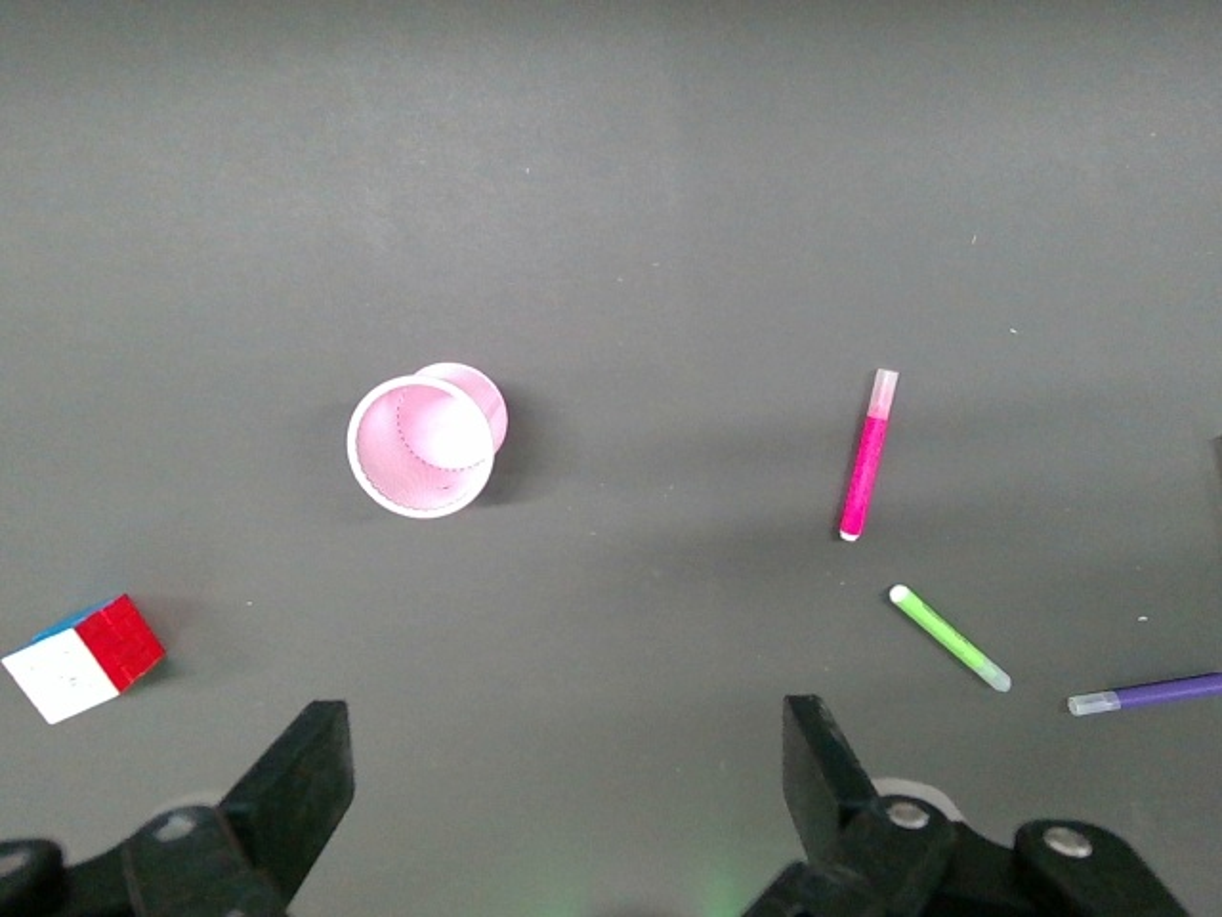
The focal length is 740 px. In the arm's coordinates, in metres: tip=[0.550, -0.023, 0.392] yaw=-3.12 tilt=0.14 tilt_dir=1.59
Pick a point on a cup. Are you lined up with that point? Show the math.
Cup: at (426, 434)
Where the gripper would land: (602, 431)
Offset right in the image ~ -0.129 m
Offset up in the image ~ 0.002 m
Image right, in the arm's axes = (cos(yaw), sin(yaw)) = (cos(-3.12), sin(-3.12)) = (-1.000, -0.022)
Image up, in the arm's axes = (-sin(yaw), cos(yaw)) = (0.022, -1.000)
Move = offset right * image right + offset up * image up = -0.129 * (-1.000, -0.022) + 0.002 * (0.022, -1.000) = (0.129, 0.001) m
Target = tip + move = (0.550, -0.023) + (0.129, 0.001) = (0.679, -0.022) m
Distance to move = sqrt(0.129**2 + 0.001**2) = 0.129 m
Lined up (within 0.02 m)? 0.129 >= 0.02, so no
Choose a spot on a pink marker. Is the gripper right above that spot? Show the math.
Pink marker: at (867, 463)
Where the gripper would land: (602, 431)
Offset right in the image ~ 0.197 m
Offset up in the image ~ -0.028 m
Image right, in the arm's axes = (cos(yaw), sin(yaw)) = (cos(-3.12), sin(-3.12)) = (-1.000, -0.022)
Image up, in the arm's axes = (-sin(yaw), cos(yaw)) = (0.022, -1.000)
Move = offset right * image right + offset up * image up = 0.197 * (-1.000, -0.022) + (-0.028) * (0.022, -1.000) = (-0.198, 0.024) m
Target = tip + move = (0.550, -0.023) + (-0.198, 0.024) = (0.352, 0.001) m
Distance to move = sqrt((-0.198)**2 + 0.024**2) = 0.199 m
Lined up (within 0.02 m)? 0.199 >= 0.02, so no
